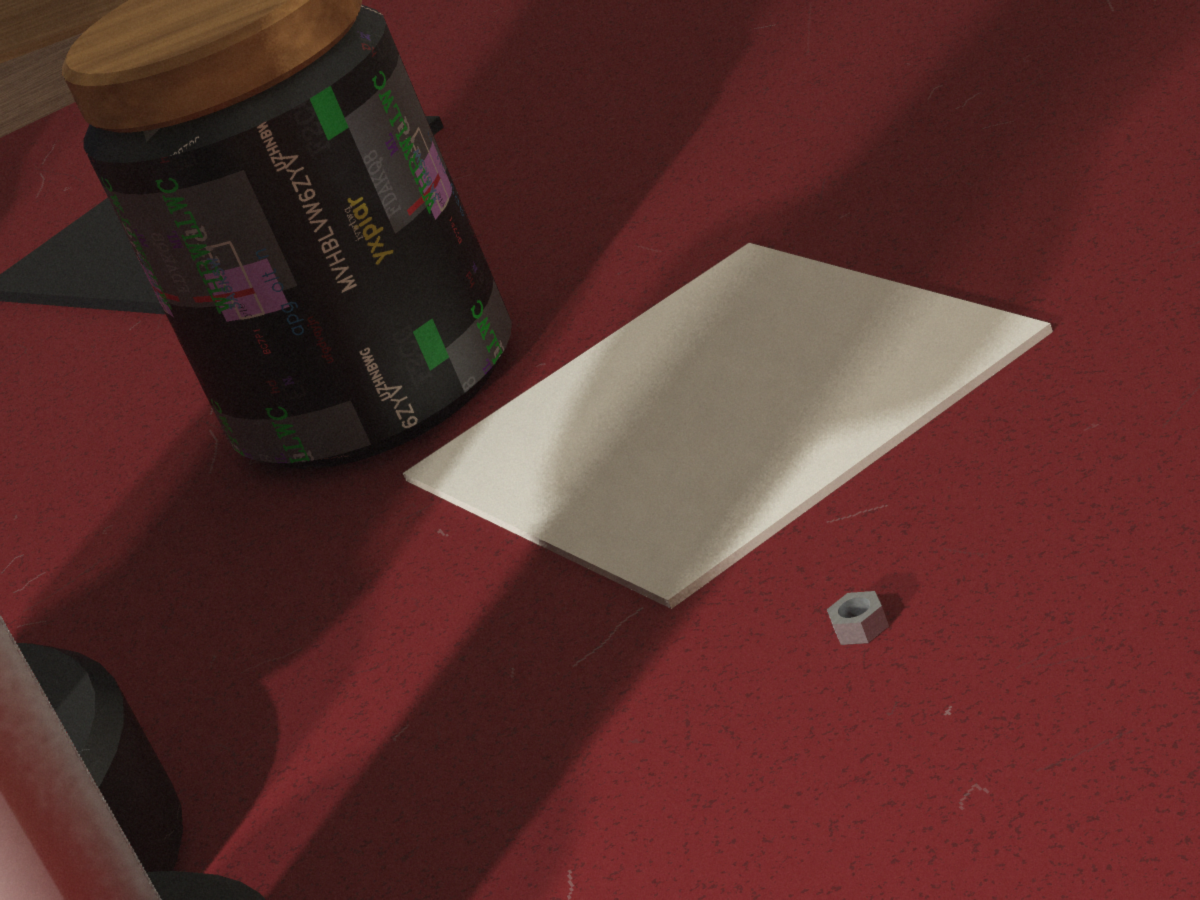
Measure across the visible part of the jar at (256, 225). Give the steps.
True size ≈ 7.5 cm
Endpoints: (145, 273), (439, 149)
Size in pixels = √((439 - 145)² + (273 - 149)²) = 319 px
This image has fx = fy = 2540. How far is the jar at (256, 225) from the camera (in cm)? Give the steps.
Distance from the camera = focal length × true size / size in pixels = 2540 × 7.5 / 319 = 59.7 cm
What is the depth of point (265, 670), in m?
0.54
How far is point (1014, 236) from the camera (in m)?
0.59
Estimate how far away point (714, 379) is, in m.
0.58
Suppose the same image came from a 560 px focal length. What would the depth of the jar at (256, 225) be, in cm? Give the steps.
Distance from the camera = focal length × true size / size in pixels = 560 × 7.5 / 319 = 13.2 cm
